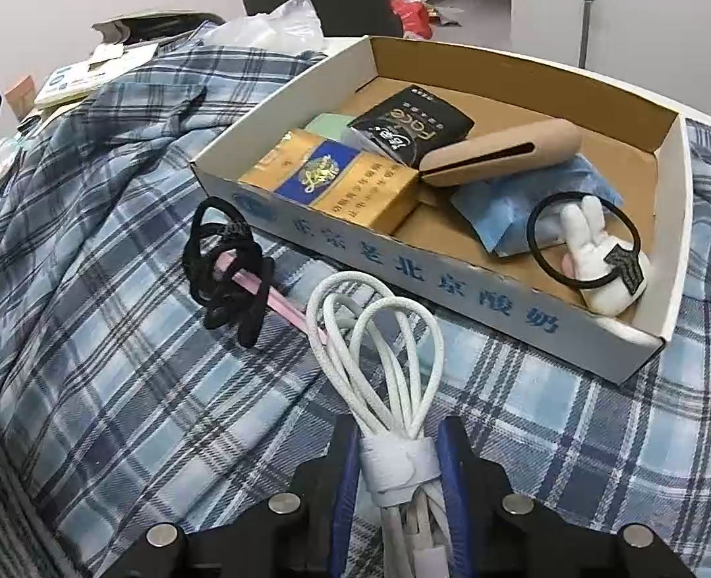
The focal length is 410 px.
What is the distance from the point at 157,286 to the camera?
215 millimetres

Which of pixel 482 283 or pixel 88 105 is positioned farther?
pixel 88 105

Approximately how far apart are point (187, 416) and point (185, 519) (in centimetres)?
4.6

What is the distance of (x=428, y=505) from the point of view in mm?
101

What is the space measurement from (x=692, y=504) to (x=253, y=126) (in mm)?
294

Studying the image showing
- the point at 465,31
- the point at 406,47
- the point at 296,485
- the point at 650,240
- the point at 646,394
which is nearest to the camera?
the point at 296,485

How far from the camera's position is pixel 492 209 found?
169 millimetres

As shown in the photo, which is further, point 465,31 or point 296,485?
point 465,31

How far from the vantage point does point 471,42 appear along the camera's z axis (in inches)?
82.92

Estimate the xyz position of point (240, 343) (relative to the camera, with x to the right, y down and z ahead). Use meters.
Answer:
(-0.051, 0.023, 0.174)

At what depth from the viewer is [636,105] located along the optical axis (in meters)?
0.19

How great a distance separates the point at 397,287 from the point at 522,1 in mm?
1291

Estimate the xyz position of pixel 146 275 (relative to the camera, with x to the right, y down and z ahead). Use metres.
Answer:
(-0.127, -0.010, 0.223)

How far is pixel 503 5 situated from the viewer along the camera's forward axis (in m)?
2.57

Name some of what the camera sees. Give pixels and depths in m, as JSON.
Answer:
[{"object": "tan disc", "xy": [501, 153], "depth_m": 0.149}, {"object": "gold-and-blue pack", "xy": [330, 183], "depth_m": 0.195}, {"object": "white bunny", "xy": [600, 262], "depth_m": 0.143}, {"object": "blue cloth", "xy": [501, 206], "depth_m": 0.165}, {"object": "cardboard box", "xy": [462, 285], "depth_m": 0.146}, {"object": "pink strip", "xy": [278, 304], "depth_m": 0.180}]

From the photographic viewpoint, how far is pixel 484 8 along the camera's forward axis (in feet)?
8.37

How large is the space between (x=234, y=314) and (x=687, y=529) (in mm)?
214

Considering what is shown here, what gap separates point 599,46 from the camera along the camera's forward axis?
906 millimetres
